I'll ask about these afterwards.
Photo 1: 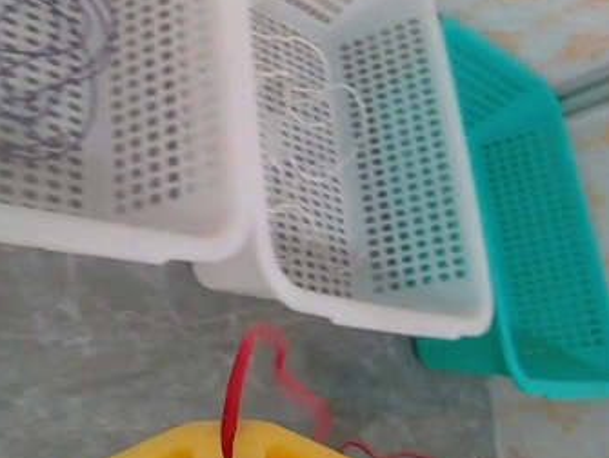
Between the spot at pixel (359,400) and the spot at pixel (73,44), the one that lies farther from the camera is the spot at pixel (359,400).
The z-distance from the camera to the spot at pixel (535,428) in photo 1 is 81.8 centimetres.
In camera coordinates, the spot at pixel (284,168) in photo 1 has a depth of 59.6 centimetres.
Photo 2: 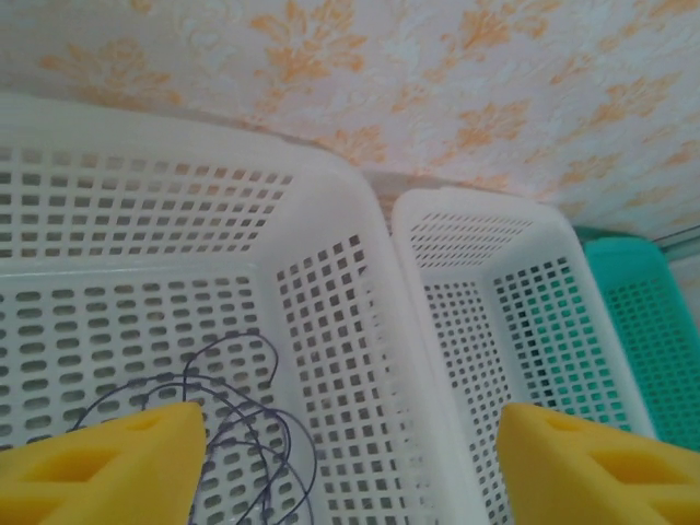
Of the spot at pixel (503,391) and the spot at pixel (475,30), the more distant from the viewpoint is the spot at pixel (503,391).
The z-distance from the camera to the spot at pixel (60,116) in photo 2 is 17.6 centimetres.
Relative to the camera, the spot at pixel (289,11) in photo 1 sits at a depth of 65.8 centimetres.
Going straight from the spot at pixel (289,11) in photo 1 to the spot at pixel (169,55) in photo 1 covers 24.0 centimetres.
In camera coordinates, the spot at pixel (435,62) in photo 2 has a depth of 22.5 centimetres.
